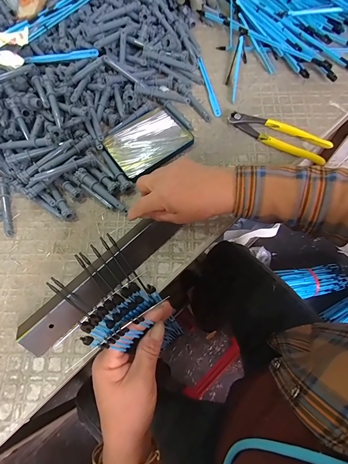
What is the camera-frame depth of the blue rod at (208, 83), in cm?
48.6
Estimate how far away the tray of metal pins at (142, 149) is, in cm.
45.1
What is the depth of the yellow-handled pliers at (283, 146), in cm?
43.4
